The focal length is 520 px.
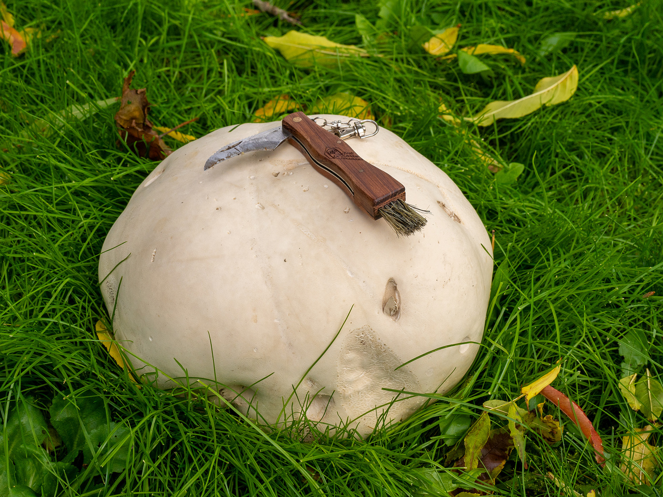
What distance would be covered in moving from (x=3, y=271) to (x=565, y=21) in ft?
11.2

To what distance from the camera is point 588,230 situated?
2375mm

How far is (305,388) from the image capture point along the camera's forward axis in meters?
1.58

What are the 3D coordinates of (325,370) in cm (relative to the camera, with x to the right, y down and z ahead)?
(-2, 37, 156)

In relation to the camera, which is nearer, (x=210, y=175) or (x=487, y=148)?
(x=210, y=175)

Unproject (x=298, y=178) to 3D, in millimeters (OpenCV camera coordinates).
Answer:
(-107, -225, 1664)

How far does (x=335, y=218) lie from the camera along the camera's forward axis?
5.16 feet

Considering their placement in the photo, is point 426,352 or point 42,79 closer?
point 426,352

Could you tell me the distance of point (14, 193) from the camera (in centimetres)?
221

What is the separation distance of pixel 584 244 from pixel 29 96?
2.79 metres

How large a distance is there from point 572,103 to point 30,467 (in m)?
3.03

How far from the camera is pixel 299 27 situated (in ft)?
11.0

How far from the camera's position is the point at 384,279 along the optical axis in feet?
5.11

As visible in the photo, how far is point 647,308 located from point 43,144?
274cm

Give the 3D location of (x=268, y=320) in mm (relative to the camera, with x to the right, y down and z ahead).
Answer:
(-186, 211, 1523)

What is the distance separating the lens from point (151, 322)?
63.9 inches

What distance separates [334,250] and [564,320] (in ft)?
3.64

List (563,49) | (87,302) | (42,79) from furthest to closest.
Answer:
(563,49)
(42,79)
(87,302)

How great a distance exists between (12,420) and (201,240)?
885 mm

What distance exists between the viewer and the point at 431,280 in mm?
1616

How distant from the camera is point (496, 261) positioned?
88.0 inches

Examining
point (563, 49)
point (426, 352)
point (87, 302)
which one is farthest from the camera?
point (563, 49)

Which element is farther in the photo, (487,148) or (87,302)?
(487,148)
